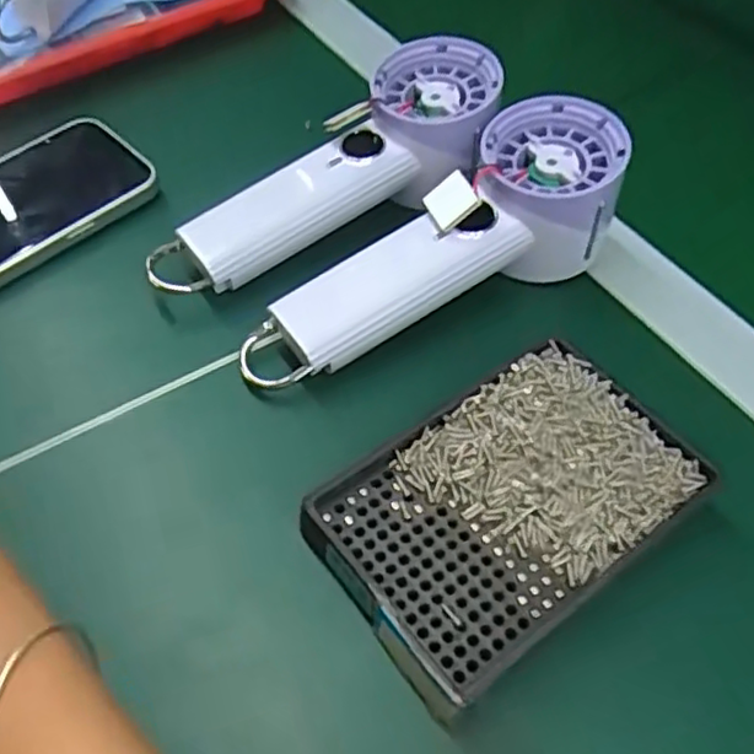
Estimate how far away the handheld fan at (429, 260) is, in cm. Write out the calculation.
Endpoints: (262, 391), (603, 105)
Physical span ≈ 20.5 cm
Apparent span = √((603 − 262)² + (391 − 105)²) = 445 px
Focal length ≈ 780 px
Distance from the camera = focal length × physical span / apparent span = 780 × 20.5 / 445 = 35.9 cm
